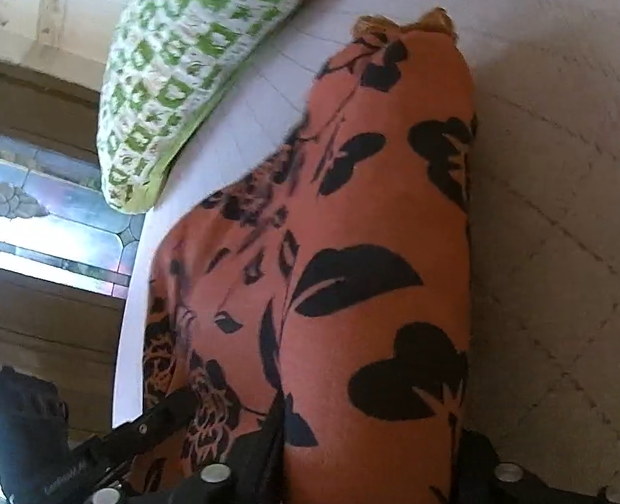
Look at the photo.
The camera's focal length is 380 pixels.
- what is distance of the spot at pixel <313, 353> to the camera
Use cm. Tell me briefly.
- The camera is separated from the spot at pixel <313, 353> by 8.8 cm.
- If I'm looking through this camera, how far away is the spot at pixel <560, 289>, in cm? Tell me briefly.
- From the lens, the spot at pixel <560, 289> is about 11.1 cm away.
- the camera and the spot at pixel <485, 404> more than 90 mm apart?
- Yes
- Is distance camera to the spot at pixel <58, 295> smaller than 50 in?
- Yes
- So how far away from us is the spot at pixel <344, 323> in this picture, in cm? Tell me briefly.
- The camera sees the spot at pixel <344, 323> at a depth of 8.6 cm.
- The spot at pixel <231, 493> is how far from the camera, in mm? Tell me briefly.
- Looking through the camera, the spot at pixel <231, 493> is about 70 mm away.
